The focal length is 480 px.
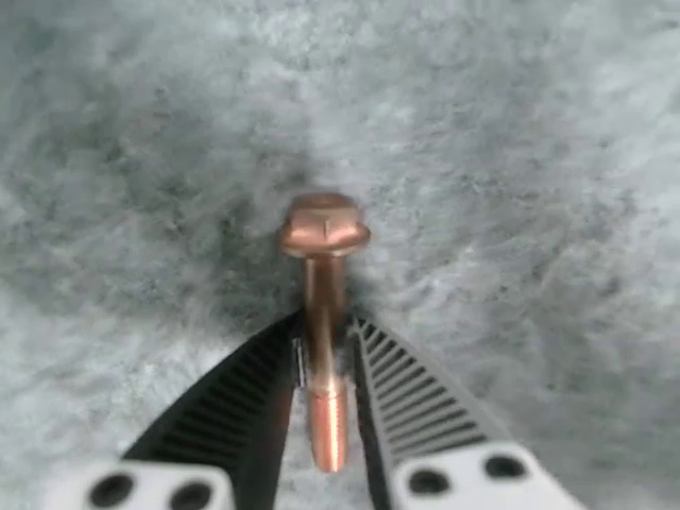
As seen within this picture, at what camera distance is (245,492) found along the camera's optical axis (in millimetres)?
79

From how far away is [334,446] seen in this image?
0.412ft

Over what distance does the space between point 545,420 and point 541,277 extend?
40 millimetres

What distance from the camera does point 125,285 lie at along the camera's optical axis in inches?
4.45

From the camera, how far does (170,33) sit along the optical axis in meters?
0.094

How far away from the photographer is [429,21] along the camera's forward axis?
0.300 feet

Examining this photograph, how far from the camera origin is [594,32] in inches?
3.59

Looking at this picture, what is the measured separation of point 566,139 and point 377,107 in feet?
0.128

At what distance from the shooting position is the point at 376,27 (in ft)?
0.303

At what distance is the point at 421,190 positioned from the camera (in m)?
0.103

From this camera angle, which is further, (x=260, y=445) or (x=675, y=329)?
(x=675, y=329)

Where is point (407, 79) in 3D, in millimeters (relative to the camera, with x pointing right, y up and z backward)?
(13, 35, -95)

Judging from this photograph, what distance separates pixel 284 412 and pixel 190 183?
5.5 cm

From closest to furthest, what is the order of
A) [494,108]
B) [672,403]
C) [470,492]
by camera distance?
[470,492]
[494,108]
[672,403]

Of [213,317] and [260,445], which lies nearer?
[260,445]

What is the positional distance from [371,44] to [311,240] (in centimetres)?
4.1

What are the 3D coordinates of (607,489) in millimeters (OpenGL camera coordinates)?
(72, -63, -129)

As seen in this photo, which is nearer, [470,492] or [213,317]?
[470,492]

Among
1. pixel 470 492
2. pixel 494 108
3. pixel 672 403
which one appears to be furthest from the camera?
pixel 672 403

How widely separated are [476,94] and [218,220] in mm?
61

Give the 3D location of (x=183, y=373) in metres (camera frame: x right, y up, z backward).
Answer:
(-0.040, -0.030, -0.122)

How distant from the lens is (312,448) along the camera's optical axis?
0.423 feet

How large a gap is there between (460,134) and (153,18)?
6.5 cm
